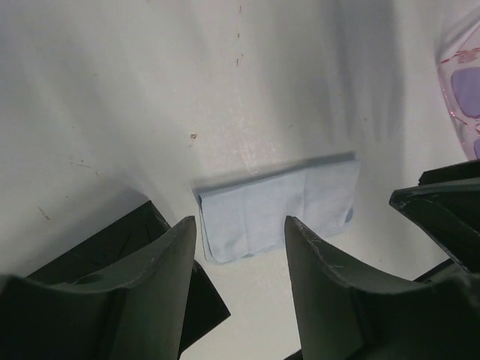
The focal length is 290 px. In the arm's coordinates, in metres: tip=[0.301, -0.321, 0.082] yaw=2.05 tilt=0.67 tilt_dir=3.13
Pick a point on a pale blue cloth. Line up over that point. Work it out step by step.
Pale blue cloth: at (242, 215)
Where the gripper would land: (206, 181)
Error right in the picture ≈ 0.027 m
Error up in the picture ≈ -0.031 m
Picture right, in the arm's axes = (cos(yaw), sin(yaw)) = (cos(2.05), sin(2.05)) = (-0.461, 0.887)
Picture up, in the arm's axes = (-sin(yaw), cos(yaw)) = (-0.887, -0.461)
Move = error right × picture right + error up × picture up = 0.027 × (-0.461, 0.887) + (-0.031) × (-0.887, -0.461) = (0.015, 0.038) m
Target = tip + move = (0.301, -0.321) + (0.015, 0.038) = (0.316, -0.283) m
Distance to move = √(0.015² + 0.038²) = 0.041 m
Lined up already (within 0.02 m)? 0.041 ≥ 0.02, so no
